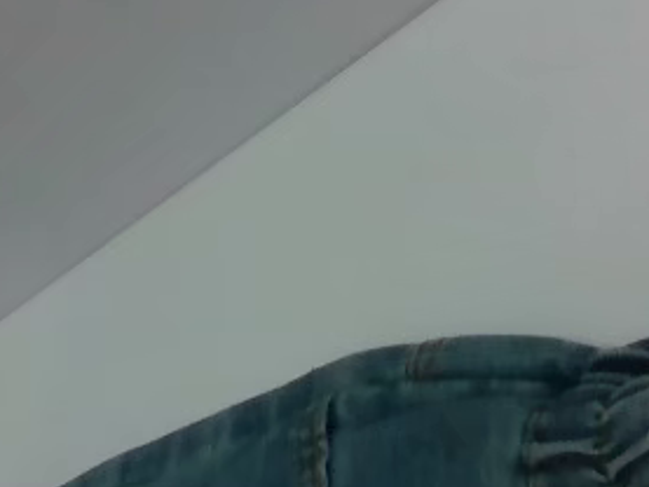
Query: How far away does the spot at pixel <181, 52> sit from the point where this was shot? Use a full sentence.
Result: The distance from the camera to the spot at pixel <181, 52> is 464 millimetres.
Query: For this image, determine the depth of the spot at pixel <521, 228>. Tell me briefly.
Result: The depth of the spot at pixel <521, 228> is 372 millimetres.
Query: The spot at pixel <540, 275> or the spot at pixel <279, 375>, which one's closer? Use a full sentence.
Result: Looking at the spot at pixel <279, 375> and the spot at pixel <540, 275>, what sits nearer the lens is the spot at pixel <540, 275>.
